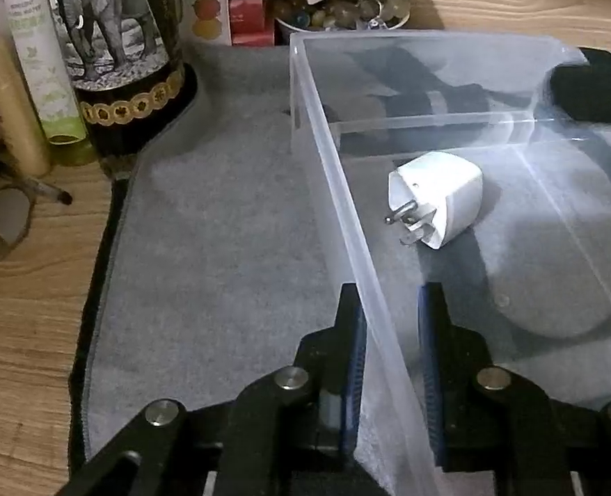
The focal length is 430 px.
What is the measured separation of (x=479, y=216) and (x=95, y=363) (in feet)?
0.686

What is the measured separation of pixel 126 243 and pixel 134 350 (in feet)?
0.194

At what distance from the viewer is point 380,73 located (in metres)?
0.209

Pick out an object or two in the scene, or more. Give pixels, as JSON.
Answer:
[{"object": "clear bin", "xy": [325, 157]}]

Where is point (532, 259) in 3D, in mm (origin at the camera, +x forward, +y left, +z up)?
(200, -116, -9)

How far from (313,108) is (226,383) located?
116 mm

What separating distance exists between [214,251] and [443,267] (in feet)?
0.369

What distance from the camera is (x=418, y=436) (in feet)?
0.295

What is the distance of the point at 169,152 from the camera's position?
228 mm

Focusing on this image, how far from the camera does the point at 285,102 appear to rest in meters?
0.269

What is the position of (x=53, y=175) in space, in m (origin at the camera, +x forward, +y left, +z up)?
(0.262, 0.181, 0.043)

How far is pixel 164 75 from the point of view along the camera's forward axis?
20.9cm

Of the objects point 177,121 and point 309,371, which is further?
point 177,121

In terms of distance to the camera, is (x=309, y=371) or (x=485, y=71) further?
(x=485, y=71)

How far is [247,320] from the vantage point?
0.189 meters

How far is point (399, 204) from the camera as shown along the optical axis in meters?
0.202

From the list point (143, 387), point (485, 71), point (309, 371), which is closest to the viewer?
point (309, 371)

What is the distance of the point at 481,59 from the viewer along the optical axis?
0.671 feet
